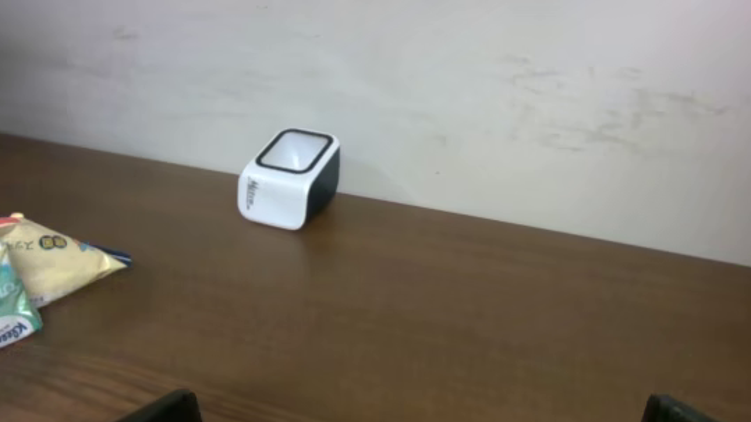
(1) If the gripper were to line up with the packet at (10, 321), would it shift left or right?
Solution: Relative to the gripper, the packet at (10, 321) is on the left.
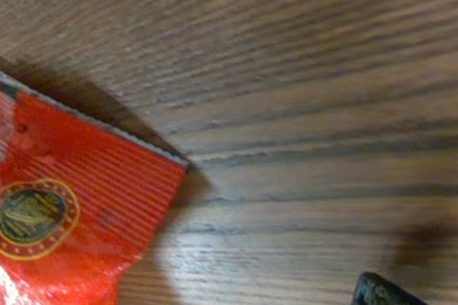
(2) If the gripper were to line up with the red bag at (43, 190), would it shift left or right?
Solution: Relative to the gripper, the red bag at (43, 190) is on the left.
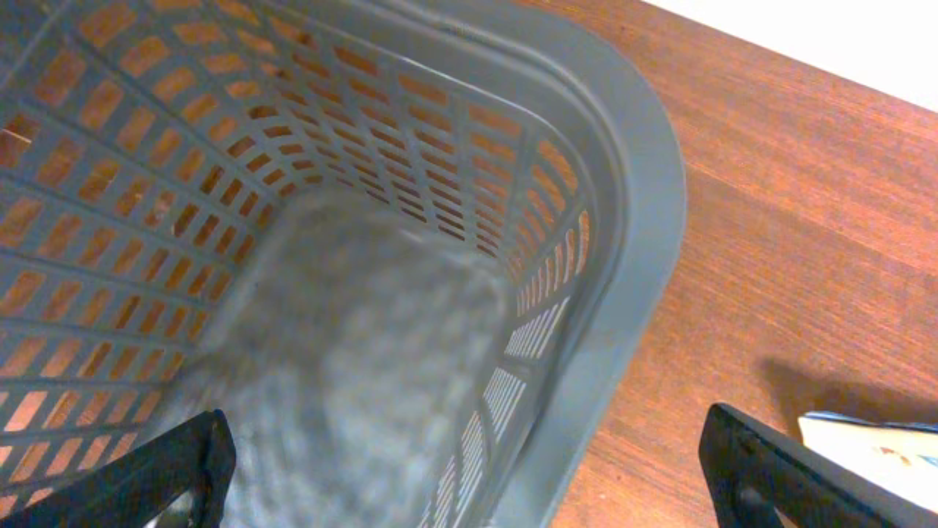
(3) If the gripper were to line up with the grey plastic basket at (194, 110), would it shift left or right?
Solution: Relative to the gripper, the grey plastic basket at (194, 110) is on the left.
